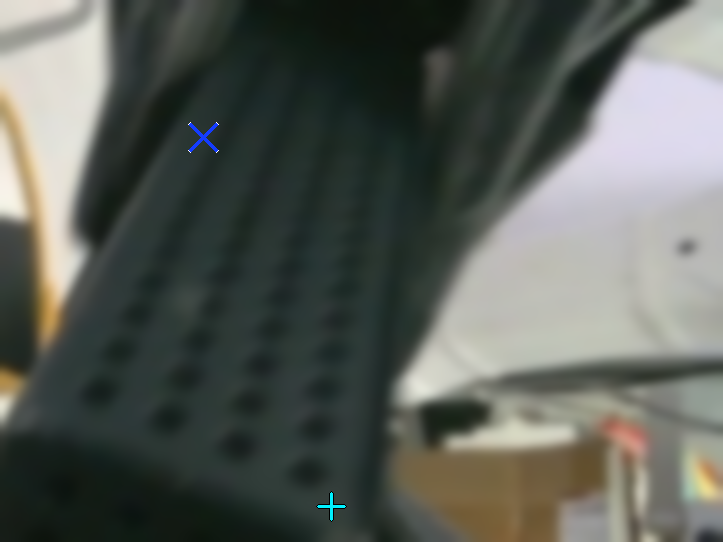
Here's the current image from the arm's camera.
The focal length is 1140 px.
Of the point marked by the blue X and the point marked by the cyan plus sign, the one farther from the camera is the point marked by the blue X.
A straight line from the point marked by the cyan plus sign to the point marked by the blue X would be 5.2 centimetres long.
